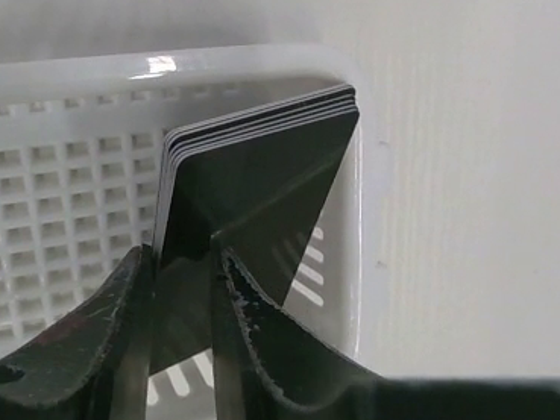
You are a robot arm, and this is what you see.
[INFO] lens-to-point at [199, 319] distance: 162 millimetres.
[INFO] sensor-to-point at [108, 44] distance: 162 millimetres.
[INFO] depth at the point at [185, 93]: 171 millimetres.
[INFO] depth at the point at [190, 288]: 150 millimetres.
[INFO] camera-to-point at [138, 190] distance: 172 millimetres.
